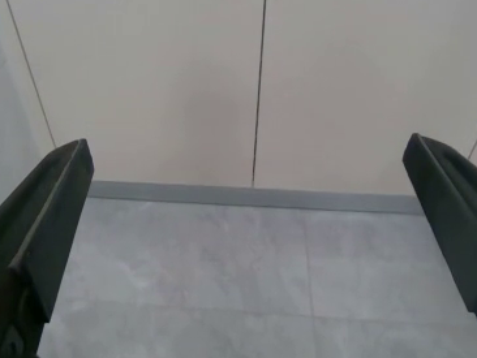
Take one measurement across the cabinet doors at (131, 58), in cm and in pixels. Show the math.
True size ≈ 38.6 cm
Edge pixels: (29, 58), (258, 58)
Apparent size = 258 - 29 = 229 px
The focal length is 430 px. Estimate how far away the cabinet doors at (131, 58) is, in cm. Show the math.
Distance = focal length × true size / apparent size = 430 × 38.6 / 229 = 72.5 cm
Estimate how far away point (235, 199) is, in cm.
100.7
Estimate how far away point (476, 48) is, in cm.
64.7
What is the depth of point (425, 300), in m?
0.825
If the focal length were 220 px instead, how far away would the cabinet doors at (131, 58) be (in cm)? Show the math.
Distance = focal length × true size / apparent size = 220 × 38.6 / 229 = 37.1 cm
